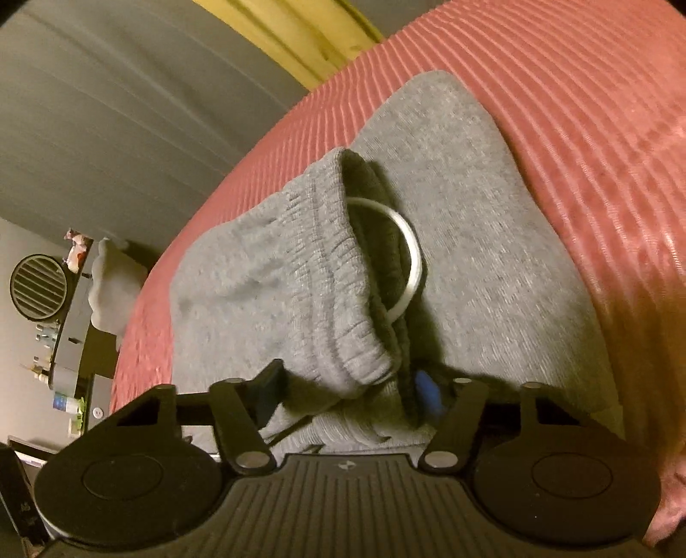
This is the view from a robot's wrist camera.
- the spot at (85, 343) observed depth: 138.8 centimetres
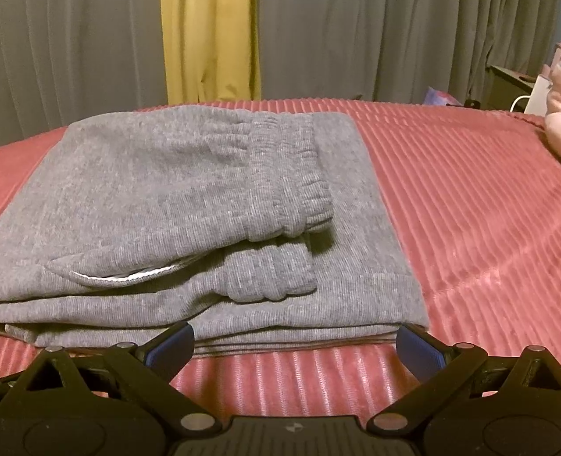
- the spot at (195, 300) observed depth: 16.6 centimetres
